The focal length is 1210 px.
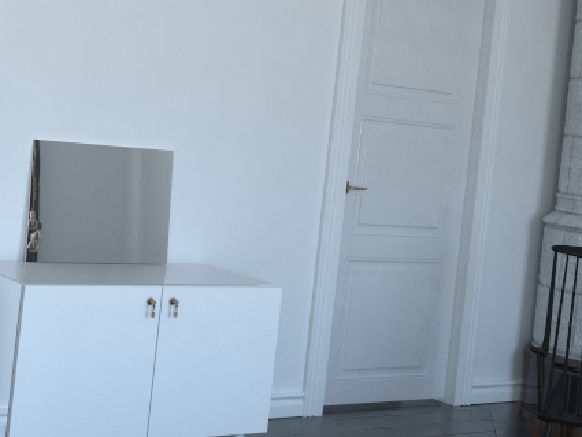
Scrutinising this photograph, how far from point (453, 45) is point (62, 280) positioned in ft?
12.8

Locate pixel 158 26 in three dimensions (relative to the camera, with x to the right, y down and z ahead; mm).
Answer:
(-582, -842, 5229)

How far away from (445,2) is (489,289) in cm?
160

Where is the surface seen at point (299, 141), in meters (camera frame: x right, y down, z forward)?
(0.04, -0.37, 5.81)

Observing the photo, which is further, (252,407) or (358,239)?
(358,239)

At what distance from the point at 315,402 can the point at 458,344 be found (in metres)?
1.01

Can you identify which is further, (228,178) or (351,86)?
(351,86)

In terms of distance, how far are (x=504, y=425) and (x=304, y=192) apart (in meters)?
1.63

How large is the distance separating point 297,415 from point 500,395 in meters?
1.44

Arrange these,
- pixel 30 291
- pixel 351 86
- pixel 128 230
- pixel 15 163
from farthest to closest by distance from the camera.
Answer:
1. pixel 351 86
2. pixel 128 230
3. pixel 15 163
4. pixel 30 291

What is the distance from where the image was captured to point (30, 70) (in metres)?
4.87

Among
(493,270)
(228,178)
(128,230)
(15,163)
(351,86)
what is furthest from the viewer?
(493,270)

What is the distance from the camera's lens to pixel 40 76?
16.1ft

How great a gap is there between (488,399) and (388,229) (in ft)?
3.94

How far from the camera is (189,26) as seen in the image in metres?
5.33

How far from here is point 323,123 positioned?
232 inches

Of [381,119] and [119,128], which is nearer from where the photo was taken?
[119,128]

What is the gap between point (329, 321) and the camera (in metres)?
6.04

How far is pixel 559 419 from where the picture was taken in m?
4.90

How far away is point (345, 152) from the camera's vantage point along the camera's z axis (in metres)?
5.97

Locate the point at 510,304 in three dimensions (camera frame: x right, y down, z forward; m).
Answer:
(1.21, 0.47, 6.90)

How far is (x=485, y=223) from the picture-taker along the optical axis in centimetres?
666

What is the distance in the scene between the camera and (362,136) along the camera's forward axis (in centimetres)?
614
